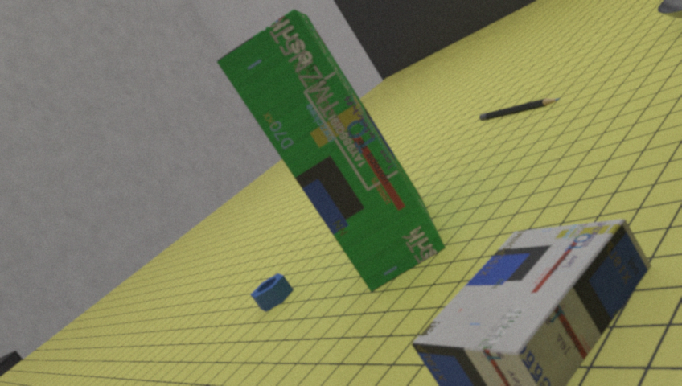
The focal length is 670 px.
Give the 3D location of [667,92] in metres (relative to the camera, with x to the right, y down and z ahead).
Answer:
(0.244, -0.076, 0.502)

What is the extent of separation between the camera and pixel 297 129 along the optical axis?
462 millimetres

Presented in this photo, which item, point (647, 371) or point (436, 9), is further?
point (436, 9)

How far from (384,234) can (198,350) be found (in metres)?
0.239

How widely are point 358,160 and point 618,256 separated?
0.678 feet

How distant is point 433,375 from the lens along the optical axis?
32.4 cm

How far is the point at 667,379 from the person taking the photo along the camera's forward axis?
0.245 metres

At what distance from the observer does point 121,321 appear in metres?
0.946

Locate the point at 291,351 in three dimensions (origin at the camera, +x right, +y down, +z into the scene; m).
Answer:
(-0.035, 0.114, 0.480)

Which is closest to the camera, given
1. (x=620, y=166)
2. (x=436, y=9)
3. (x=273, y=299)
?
(x=620, y=166)

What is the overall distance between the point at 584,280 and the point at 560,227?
53mm

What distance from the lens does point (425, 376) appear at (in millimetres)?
345

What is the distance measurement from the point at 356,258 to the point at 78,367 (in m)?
0.523

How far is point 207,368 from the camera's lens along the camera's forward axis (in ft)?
1.814

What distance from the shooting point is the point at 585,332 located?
0.933 ft

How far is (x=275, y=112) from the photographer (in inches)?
18.09

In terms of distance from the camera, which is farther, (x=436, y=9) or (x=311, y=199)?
(x=436, y=9)
